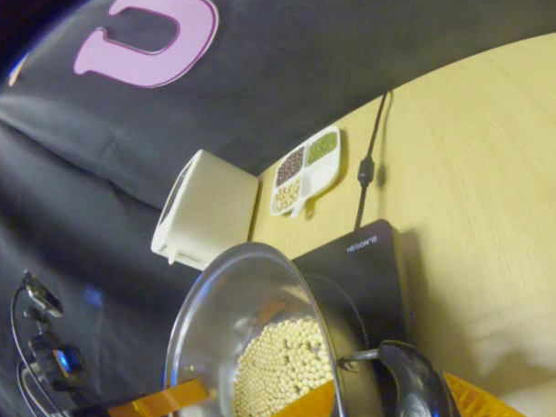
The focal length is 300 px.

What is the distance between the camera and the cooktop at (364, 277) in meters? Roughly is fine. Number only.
0.25
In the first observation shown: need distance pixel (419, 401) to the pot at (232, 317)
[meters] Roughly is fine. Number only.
0.24
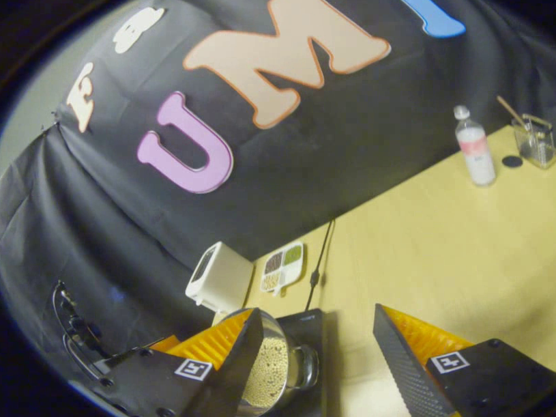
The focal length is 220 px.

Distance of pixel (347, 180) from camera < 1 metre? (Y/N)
Y.
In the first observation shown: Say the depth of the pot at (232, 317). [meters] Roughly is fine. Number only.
0.29
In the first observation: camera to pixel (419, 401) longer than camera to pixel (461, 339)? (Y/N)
N.
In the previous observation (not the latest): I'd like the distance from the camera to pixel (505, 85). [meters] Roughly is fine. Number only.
0.28
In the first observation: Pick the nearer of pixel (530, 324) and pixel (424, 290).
pixel (530, 324)
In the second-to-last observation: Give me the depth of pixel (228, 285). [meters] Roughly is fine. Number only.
0.28
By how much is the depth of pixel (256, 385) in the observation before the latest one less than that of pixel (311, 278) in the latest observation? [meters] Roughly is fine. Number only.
0.21
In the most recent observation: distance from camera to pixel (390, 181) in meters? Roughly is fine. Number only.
0.51
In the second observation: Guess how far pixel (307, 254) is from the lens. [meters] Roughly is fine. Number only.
0.58
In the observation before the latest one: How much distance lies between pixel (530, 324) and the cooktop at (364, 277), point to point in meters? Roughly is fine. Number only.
0.15
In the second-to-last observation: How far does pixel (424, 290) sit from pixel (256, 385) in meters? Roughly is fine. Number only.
0.20
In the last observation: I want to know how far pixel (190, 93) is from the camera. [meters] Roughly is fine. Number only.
0.42
